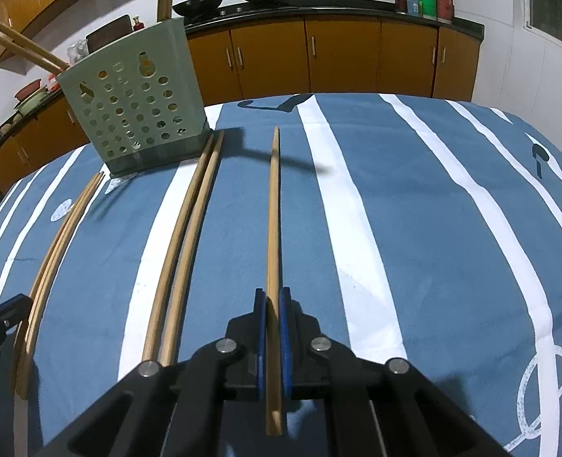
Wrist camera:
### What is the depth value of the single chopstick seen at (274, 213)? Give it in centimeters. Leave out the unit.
17.2

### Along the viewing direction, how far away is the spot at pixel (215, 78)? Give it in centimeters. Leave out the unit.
116.4

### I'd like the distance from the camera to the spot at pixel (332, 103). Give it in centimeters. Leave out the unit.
30.5

